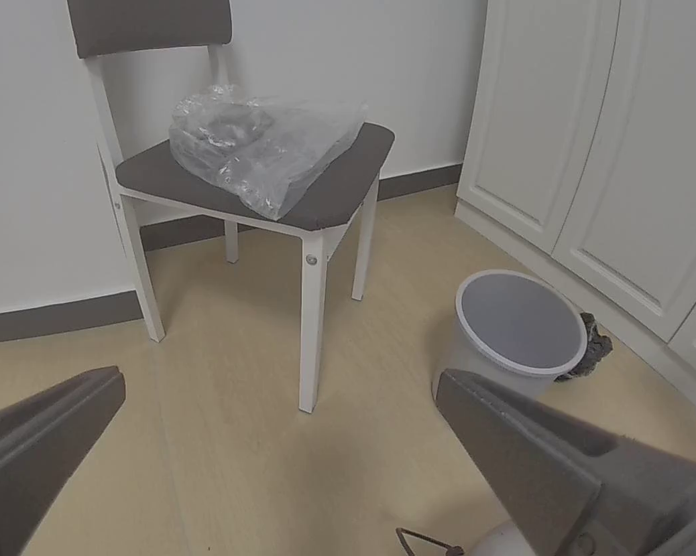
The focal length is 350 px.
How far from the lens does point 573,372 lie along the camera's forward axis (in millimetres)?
707

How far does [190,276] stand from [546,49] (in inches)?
44.75

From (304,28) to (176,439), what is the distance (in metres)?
1.022

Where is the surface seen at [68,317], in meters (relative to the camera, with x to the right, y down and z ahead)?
(-0.628, 0.121, 0.644)

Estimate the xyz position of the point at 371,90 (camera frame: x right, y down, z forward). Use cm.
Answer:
(9.4, -59.0, 100.8)

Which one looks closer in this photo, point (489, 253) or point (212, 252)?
point (212, 252)

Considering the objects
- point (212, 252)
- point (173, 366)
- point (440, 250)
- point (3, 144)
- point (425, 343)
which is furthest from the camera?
point (440, 250)

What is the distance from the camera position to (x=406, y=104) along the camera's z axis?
3.634ft

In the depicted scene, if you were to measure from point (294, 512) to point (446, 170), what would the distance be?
51.45 inches

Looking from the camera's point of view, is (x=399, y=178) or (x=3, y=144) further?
(x=399, y=178)

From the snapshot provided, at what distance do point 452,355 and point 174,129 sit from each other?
1.868 feet

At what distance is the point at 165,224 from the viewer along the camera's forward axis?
3.026 ft

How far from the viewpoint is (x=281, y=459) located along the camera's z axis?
0.580 m

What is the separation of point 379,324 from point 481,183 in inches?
24.05

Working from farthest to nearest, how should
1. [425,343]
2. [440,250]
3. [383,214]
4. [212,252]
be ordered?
[383,214]
[440,250]
[212,252]
[425,343]

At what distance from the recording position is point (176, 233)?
0.957 meters

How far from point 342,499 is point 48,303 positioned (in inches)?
28.30

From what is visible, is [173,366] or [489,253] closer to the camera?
[173,366]

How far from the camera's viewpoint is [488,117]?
98.4 centimetres

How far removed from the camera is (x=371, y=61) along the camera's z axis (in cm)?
94.3

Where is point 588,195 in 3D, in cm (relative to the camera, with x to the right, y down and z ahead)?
(62.9, -18.1, 80.9)

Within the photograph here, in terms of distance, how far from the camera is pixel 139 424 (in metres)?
0.568

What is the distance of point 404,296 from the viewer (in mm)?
934
